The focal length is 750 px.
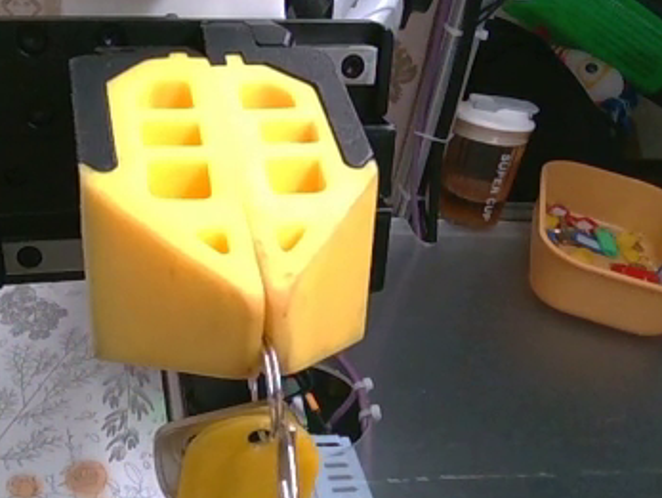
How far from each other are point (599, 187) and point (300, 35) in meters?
0.798

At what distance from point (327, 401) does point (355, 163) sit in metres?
0.468

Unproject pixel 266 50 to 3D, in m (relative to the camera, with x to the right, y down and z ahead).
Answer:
(-0.013, -0.040, 0.153)

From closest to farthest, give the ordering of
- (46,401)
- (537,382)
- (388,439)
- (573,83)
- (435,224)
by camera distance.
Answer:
(46,401) < (388,439) < (537,382) < (435,224) < (573,83)

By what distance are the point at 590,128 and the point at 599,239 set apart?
361 mm

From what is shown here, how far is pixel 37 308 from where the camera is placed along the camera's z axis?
60.1 cm

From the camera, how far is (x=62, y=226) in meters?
0.176

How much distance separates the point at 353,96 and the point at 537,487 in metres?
0.438

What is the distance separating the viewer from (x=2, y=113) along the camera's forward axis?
0.514 ft

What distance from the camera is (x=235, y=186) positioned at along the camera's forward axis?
0.390ft

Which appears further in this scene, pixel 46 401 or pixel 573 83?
pixel 573 83

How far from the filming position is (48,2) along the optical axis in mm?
650

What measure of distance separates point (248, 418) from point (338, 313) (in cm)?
2.4

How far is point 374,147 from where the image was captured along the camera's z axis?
0.614 feet

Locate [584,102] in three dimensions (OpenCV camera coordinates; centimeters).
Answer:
(40.3, -23.3, 123.2)

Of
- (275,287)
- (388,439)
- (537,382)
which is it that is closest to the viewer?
(275,287)

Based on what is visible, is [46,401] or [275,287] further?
[46,401]

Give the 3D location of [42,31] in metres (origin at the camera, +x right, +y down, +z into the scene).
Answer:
(-0.060, -0.045, 0.153)

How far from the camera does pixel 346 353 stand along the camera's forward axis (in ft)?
2.072

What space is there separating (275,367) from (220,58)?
0.070 meters

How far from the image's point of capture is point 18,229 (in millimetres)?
173

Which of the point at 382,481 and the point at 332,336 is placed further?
the point at 382,481

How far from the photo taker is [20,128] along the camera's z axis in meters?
0.159
